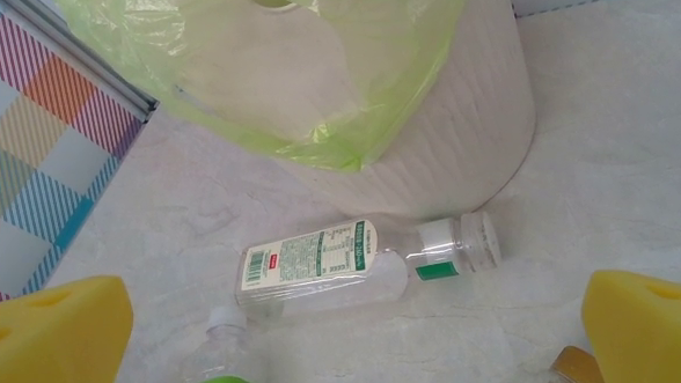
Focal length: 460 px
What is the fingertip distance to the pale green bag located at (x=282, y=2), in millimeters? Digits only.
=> 147
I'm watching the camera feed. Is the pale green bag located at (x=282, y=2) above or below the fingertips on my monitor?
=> above
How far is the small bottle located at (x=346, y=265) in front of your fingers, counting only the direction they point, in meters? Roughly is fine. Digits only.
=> 0.18
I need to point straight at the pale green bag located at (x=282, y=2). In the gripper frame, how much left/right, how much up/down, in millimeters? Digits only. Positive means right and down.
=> (-32, -32)
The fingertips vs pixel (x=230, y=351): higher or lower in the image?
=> higher
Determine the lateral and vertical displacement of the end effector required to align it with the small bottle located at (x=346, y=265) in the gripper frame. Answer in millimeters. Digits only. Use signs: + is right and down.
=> (-3, 162)
